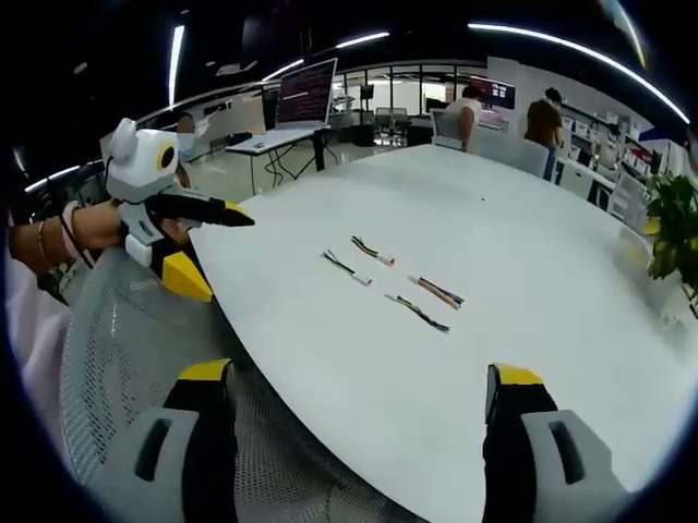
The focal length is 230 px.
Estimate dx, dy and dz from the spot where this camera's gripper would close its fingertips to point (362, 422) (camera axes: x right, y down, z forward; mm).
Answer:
(-5, 85, 44)

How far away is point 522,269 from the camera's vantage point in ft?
1.02

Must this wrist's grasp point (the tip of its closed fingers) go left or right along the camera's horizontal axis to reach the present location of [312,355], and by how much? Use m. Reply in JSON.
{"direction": "left", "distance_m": 0.057}

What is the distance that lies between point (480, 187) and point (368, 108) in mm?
5039

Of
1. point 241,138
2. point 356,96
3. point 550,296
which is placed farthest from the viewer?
point 356,96

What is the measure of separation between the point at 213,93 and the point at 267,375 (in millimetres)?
6305

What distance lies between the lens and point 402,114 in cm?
423.4

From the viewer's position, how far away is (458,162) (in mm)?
818

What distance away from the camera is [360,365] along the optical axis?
0.22 metres

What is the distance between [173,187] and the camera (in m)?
0.19

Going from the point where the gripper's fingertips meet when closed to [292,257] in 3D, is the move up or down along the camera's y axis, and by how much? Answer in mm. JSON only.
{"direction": "up", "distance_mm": 68}

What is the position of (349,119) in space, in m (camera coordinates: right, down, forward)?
(-0.136, -3.180, 4.276)

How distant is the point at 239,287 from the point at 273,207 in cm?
27.6

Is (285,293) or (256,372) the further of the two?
(285,293)

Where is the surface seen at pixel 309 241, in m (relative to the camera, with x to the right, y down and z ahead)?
(-0.082, -0.042, 0.399)

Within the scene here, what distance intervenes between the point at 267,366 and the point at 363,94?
5015 millimetres

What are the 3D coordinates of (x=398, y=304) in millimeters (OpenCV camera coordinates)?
(53, 48, 279)

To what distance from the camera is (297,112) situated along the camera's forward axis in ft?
2.23

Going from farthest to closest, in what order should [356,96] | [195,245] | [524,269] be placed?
[356,96], [195,245], [524,269]

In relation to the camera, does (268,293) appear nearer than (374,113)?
Yes

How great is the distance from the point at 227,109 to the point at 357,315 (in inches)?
236.94

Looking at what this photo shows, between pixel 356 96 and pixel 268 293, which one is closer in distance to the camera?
pixel 268 293

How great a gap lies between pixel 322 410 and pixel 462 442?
0.14 meters

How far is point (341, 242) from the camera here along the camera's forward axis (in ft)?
1.27

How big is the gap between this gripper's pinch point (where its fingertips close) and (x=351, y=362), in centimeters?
10.5

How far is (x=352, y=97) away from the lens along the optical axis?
4296 millimetres

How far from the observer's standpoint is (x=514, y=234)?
0.39 metres
